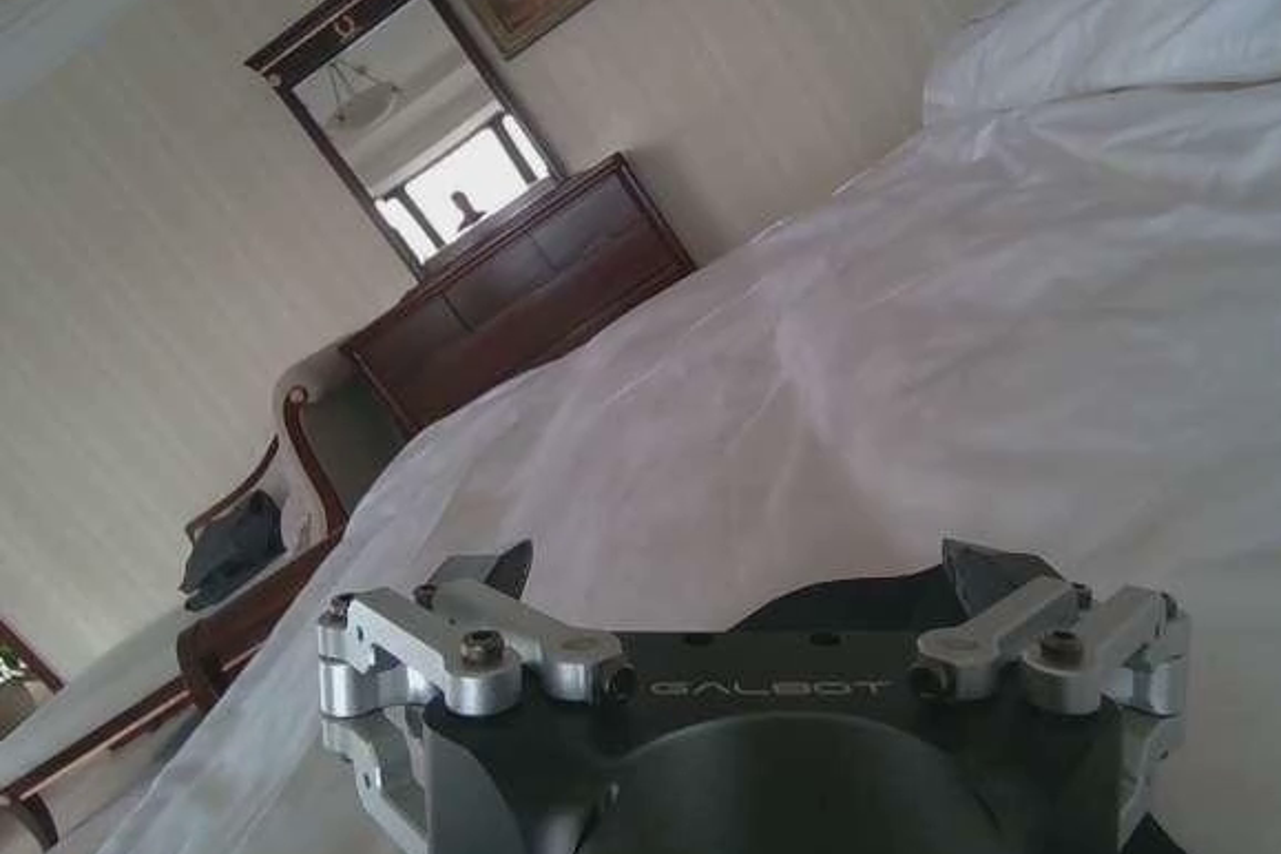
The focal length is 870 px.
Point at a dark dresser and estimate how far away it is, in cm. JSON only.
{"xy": [587, 251], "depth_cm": 288.3}
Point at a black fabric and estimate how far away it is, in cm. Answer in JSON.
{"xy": [237, 545], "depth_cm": 296.3}
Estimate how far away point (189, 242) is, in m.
3.282
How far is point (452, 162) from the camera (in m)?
3.219
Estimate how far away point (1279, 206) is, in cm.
45.5
